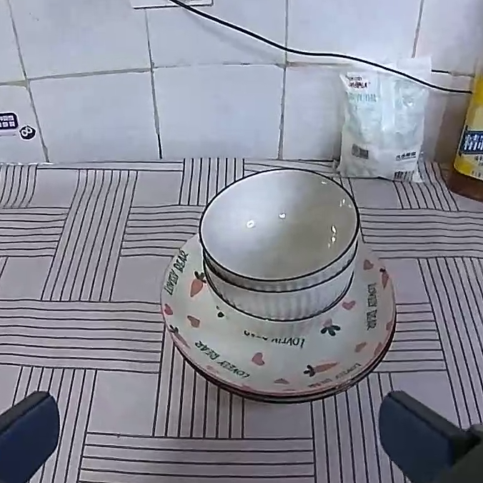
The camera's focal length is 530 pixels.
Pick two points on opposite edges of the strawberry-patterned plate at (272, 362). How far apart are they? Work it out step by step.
Actual span ≈ 19.5 cm
Edge pixels: (163, 316), (394, 325)
Apparent span = sqrt((394 - 163)^2 + (325 - 316)^2) = 231 px
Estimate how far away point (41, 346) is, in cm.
48.5
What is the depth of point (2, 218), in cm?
60.1
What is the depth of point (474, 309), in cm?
49.7
